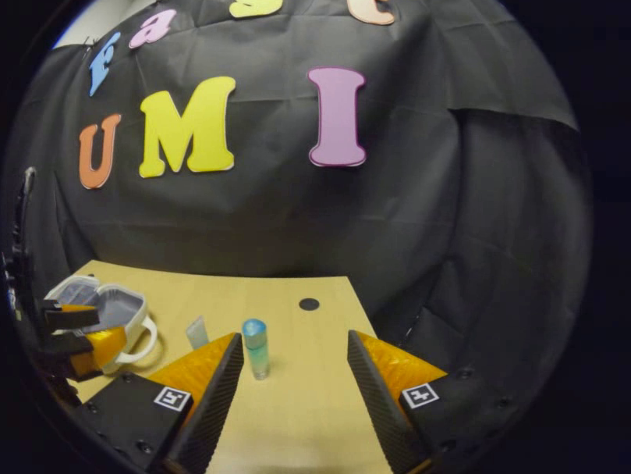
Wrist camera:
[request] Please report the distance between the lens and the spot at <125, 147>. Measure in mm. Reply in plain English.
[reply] Looking through the camera, the spot at <125, 147> is about 656 millimetres away.
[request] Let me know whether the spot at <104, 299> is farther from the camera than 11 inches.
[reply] Yes.
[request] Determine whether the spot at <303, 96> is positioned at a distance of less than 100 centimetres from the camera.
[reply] Yes.
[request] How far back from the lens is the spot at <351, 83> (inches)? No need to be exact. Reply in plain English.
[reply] The spot at <351, 83> has a depth from the camera of 25 inches.
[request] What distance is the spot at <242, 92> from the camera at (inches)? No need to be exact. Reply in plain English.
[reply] The z-distance from the camera to the spot at <242, 92> is 25 inches.
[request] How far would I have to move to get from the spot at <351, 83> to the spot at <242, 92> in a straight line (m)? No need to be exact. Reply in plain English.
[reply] Going straight from the spot at <351, 83> to the spot at <242, 92> covers 0.32 metres.
